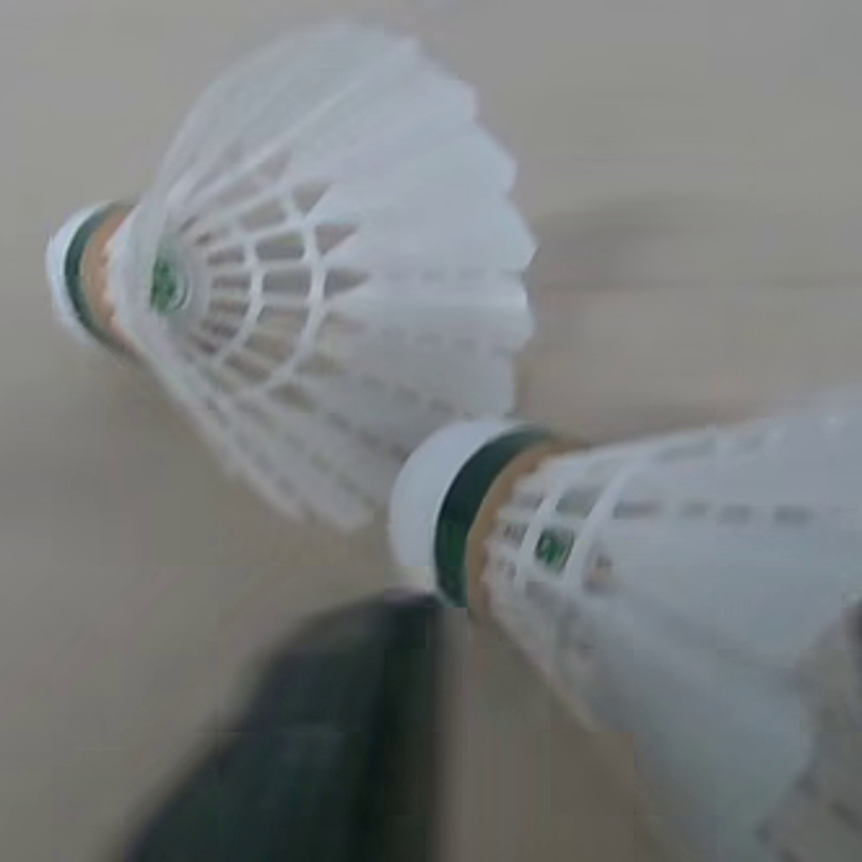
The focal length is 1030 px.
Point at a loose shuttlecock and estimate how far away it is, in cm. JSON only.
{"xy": [305, 266], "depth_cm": 15.8}
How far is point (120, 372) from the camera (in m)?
0.170
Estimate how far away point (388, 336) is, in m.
0.162
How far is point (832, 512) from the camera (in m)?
0.112
